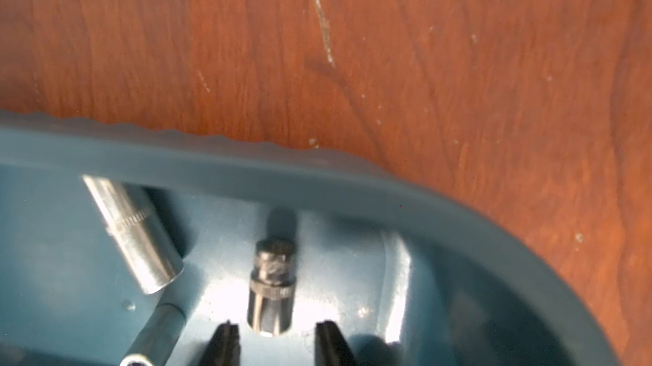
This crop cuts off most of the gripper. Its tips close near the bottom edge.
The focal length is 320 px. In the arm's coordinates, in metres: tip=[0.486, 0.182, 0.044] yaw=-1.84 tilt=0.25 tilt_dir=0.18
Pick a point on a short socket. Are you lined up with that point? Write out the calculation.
Short socket: pixel (270, 305)
Going straight down, the gripper lands at: (291, 299)
Error right in the picture ≈ -0.007 m
Error up in the picture ≈ -0.001 m
Picture right, in the arm's axes = (cos(yaw), sin(yaw)) = (cos(-1.84), sin(-1.84)) = (-0.266, -0.964)
Picture up, in the arm's axes = (-sin(yaw), cos(yaw)) = (0.964, -0.266)
Move = error right × picture right + error up × picture up = -0.007 × (-0.266, -0.964) + (-0.001) × (0.964, -0.266) = (0.001, 0.007) m
Target = tip + move = (0.486, 0.182) + (0.001, 0.007) = (0.487, 0.189) m
Length of the move = √(0.001² + 0.007²) = 0.007 m
Lined up (within 0.02 m)? 0.007 < 0.02, so yes
